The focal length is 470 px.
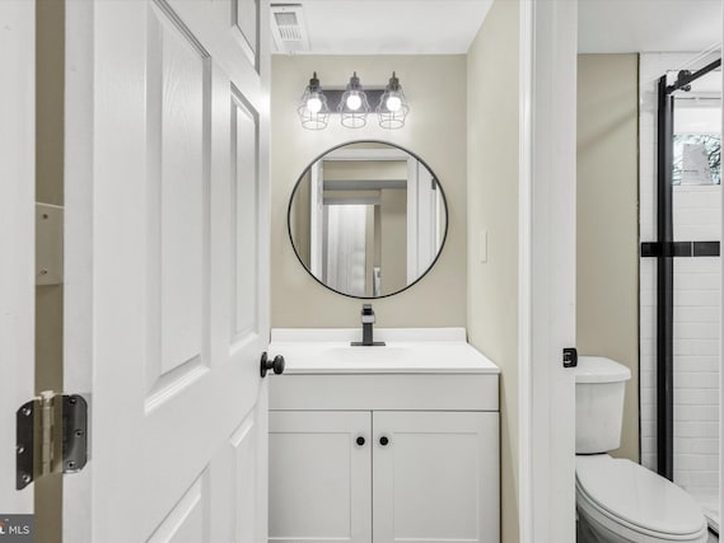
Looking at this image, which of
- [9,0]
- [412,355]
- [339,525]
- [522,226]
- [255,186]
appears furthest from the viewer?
[412,355]

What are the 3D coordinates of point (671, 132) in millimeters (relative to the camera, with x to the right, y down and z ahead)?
(1461, -656, 2232)

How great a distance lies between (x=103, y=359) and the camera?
484 millimetres

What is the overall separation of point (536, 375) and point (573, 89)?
2.87ft

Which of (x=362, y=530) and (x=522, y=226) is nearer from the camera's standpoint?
(x=522, y=226)

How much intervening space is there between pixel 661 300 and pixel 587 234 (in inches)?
18.4

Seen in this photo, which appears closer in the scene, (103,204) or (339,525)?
(103,204)

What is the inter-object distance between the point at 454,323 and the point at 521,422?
3.07 feet

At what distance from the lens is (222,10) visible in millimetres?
891

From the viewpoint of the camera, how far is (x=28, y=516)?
1.33ft

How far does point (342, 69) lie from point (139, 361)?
2.15 metres

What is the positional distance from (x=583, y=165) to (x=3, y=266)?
240 centimetres

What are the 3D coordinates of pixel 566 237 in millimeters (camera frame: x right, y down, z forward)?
(626, -105, 1439)

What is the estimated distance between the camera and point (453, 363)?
190 cm

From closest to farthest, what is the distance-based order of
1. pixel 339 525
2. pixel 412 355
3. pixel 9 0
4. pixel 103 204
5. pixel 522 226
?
1. pixel 9 0
2. pixel 103 204
3. pixel 522 226
4. pixel 339 525
5. pixel 412 355

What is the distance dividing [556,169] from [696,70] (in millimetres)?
1351

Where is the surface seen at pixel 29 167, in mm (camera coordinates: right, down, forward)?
(-295, -93, 409)

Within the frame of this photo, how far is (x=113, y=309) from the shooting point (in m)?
0.50

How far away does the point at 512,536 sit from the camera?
65.7 inches

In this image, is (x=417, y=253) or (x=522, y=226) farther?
(x=417, y=253)

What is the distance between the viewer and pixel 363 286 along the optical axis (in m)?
2.40

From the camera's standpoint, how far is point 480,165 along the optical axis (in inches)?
83.2

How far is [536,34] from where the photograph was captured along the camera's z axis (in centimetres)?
141
